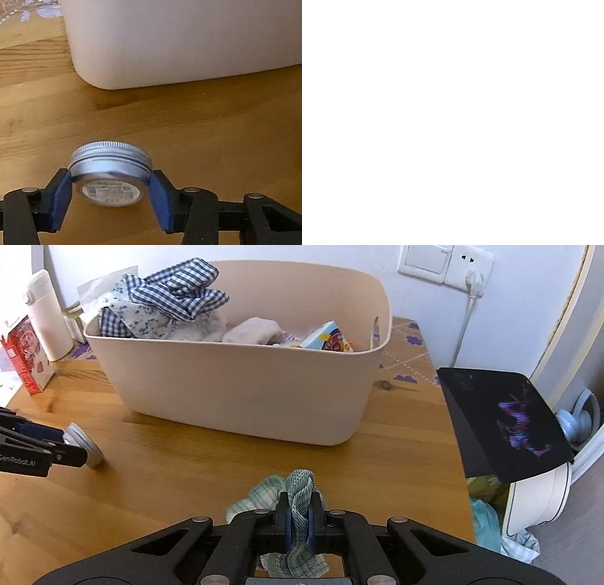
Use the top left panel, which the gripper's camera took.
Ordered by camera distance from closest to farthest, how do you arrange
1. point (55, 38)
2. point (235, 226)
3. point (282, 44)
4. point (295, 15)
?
point (235, 226) < point (295, 15) < point (282, 44) < point (55, 38)

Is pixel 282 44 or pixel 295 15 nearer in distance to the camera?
pixel 295 15

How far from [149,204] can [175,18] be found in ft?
0.410

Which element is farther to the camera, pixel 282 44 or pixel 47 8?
pixel 47 8

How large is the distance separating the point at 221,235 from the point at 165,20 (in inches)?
5.71

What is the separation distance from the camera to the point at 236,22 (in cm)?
18.1

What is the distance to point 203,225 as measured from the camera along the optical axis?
3.24 inches

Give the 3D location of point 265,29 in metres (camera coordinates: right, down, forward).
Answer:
(0.086, -0.066, 0.195)

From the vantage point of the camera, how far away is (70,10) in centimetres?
16.5

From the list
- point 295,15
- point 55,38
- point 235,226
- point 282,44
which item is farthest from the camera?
point 55,38

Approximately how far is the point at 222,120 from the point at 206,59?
57mm

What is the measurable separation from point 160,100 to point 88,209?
4.22 inches

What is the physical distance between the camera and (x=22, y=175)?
19.7cm

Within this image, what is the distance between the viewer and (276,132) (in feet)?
0.812

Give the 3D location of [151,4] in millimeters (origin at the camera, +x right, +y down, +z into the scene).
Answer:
(1, -64, 152)

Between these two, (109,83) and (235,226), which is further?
(109,83)

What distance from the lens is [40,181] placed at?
19.7cm

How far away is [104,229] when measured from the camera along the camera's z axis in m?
0.188

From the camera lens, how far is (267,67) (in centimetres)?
26.2

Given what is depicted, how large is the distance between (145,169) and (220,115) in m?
0.123

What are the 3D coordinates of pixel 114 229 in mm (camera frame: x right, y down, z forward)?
(-24, 73, 190)

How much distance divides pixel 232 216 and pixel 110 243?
0.113 m

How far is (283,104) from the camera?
0.868 feet
